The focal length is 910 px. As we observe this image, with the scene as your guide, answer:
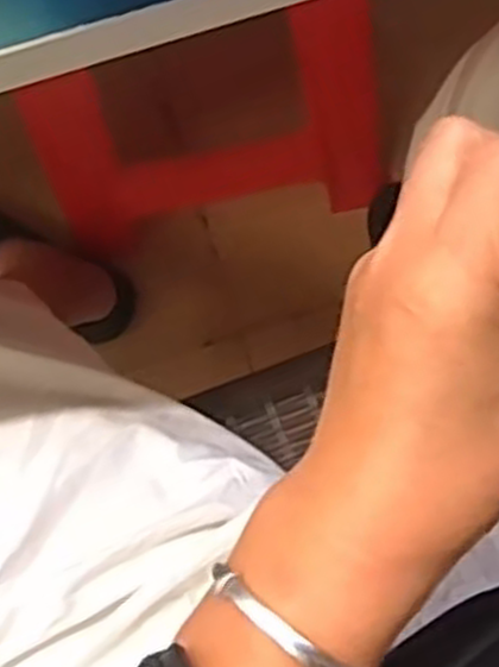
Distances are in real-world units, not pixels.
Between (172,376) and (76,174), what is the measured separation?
24.4cm

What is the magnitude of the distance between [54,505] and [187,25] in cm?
26.1

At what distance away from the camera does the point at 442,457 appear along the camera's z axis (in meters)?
0.24

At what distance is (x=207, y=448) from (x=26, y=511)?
103 mm

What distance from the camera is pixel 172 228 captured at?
1.03 metres

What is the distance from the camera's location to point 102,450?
0.49 meters

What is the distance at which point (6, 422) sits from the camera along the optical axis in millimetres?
494

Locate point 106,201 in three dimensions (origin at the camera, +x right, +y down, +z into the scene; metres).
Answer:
(-0.139, -0.130, 0.888)

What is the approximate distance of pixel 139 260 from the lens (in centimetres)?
101.8

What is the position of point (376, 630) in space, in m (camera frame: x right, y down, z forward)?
(0.034, 0.078, 0.250)

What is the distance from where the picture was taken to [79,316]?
3.148 feet

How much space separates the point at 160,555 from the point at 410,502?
0.795 feet

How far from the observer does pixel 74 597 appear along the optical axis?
434mm

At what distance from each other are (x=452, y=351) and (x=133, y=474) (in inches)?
11.26

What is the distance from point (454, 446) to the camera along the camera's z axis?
0.790 feet

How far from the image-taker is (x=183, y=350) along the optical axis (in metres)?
0.99

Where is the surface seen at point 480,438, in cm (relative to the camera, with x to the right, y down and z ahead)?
(6.1, 2.7, 24.0)

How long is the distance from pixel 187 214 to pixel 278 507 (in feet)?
2.59
